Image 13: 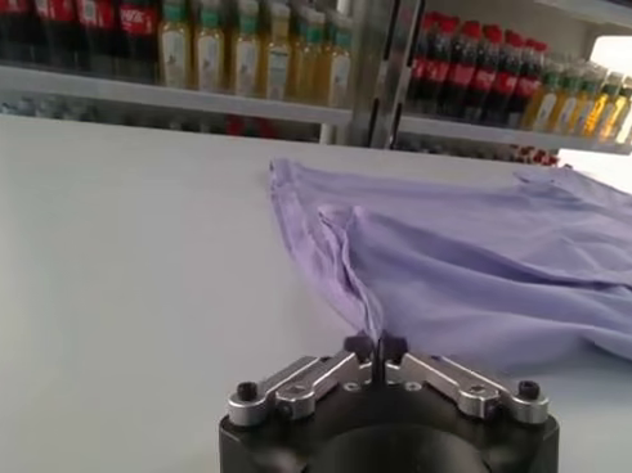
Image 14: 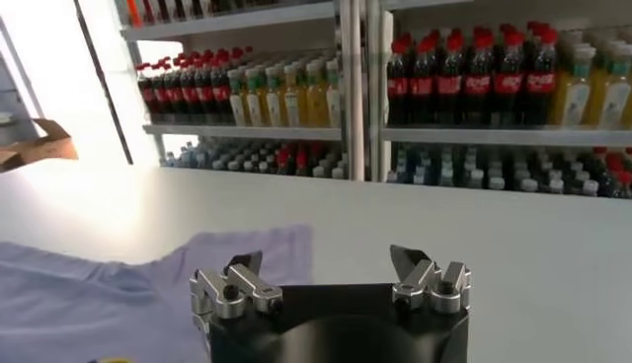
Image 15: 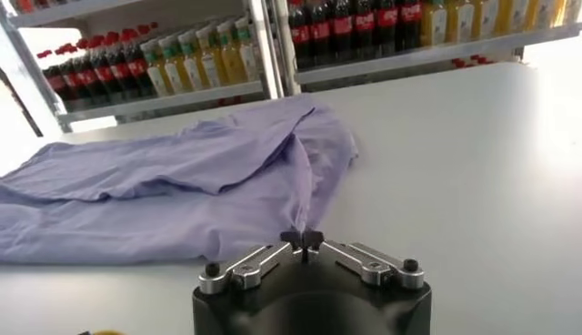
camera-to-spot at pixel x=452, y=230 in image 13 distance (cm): 36
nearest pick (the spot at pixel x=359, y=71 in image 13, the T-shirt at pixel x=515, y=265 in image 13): T-shirt at pixel x=515, y=265 in image 13
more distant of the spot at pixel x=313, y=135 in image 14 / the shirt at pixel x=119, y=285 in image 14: spot at pixel x=313, y=135 in image 14
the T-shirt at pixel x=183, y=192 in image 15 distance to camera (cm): 33
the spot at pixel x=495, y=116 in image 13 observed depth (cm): 115
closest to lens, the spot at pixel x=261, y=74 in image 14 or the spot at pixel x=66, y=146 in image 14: spot at pixel x=261, y=74 in image 14
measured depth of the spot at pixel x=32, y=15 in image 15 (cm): 106
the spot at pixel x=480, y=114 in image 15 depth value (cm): 37
